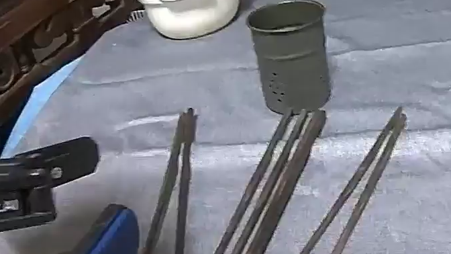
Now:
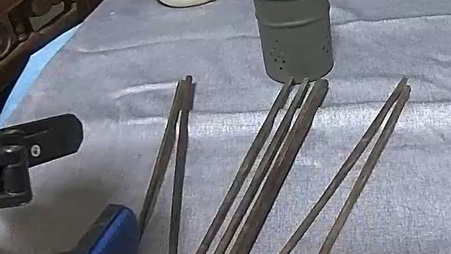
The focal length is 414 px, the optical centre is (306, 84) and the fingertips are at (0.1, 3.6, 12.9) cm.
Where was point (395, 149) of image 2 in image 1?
[392, 176]
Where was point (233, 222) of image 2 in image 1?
[235, 249]
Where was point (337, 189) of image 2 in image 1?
[335, 217]
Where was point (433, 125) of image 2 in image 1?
[429, 152]
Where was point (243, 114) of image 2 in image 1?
[244, 145]
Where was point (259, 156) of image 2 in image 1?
[260, 187]
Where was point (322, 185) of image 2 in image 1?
[321, 213]
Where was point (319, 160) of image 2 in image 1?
[317, 190]
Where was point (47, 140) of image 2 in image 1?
[68, 162]
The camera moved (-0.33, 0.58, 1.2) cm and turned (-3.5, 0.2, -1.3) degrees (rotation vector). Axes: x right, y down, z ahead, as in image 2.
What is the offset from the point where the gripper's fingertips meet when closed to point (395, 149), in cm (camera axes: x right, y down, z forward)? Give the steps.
Match in image 1: (392, 176)
Lens distortion: small
Without the rotation = (392, 176) rotated by (3.5, -0.2, 1.3) degrees = (388, 152)
Shift in x = 388 - 395 = -7 px, too small to triangulate
Estimated depth ≈ 34.5 cm
Right of the camera ≈ 7.7 cm
Down from the camera ≈ 5.5 cm
From the fingertips = (right, down, depth) - fingertips = (7.7, 5.5, 34.5) - (0.1, 3.6, 12.9) = (7.6, 1.9, 21.6) cm
Between the fingers? no
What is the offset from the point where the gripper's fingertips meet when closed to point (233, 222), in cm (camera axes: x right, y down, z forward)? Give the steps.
Match in image 1: (235, 249)
Lens distortion: too large to triangulate
Estimated depth ≈ 29.7 cm
Right of the camera ≈ -5.5 cm
Down from the camera ≈ 10.4 cm
From the fingertips = (right, down, depth) - fingertips = (-5.5, 10.4, 29.7) - (0.1, 3.6, 12.9) = (-5.6, 6.8, 16.8) cm
Between the fingers? no
